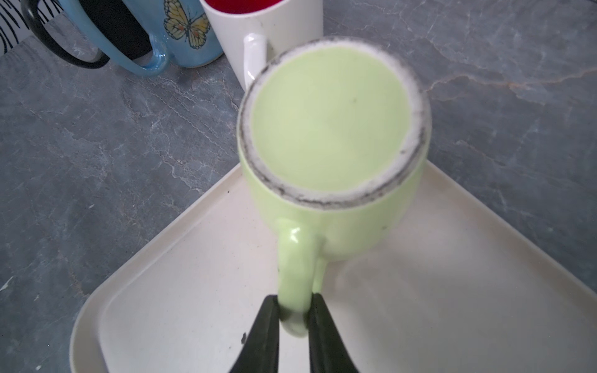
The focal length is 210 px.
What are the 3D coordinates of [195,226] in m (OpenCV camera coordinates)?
(-0.080, 0.031, 0.172)

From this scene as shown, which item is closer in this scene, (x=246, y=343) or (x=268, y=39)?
(x=246, y=343)

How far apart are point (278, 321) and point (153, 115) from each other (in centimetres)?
23.3

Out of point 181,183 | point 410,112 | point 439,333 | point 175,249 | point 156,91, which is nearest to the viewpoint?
point 410,112

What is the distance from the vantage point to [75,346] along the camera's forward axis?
0.479 ft

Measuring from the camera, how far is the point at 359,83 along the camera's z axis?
65 mm

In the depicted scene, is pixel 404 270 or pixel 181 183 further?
pixel 181 183

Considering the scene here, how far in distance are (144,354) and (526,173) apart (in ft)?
0.974

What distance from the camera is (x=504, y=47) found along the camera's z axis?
0.596 feet

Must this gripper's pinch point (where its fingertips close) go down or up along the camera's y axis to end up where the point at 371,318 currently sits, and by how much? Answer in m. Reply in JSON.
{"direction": "down", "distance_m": 0.029}

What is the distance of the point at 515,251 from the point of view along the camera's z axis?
0.438ft

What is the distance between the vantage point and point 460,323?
0.126 m

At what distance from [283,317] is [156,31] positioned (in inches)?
9.49

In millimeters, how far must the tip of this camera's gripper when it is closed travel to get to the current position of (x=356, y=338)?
67

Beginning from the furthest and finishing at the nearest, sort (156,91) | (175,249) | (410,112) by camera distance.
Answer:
(156,91)
(175,249)
(410,112)

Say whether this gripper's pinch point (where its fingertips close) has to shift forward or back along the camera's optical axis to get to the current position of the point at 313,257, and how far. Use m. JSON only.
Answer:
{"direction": "back", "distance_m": 0.028}

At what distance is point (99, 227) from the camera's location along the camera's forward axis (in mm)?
188

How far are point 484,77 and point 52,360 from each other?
40.4cm

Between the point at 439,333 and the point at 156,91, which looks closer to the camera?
the point at 439,333

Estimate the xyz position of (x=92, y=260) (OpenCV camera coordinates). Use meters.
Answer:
(-0.172, 0.061, 0.179)

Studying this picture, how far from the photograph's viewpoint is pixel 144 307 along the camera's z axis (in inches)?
6.21

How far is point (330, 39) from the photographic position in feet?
0.232

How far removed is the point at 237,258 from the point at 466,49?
260 mm

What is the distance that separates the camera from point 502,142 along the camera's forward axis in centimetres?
15.7

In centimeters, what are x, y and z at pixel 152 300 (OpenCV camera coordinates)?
(-10.6, 8.1, 15.9)

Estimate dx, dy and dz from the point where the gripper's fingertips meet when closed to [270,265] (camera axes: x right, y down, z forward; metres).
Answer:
(-0.017, 0.004, 0.058)

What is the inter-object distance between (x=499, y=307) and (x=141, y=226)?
0.872ft
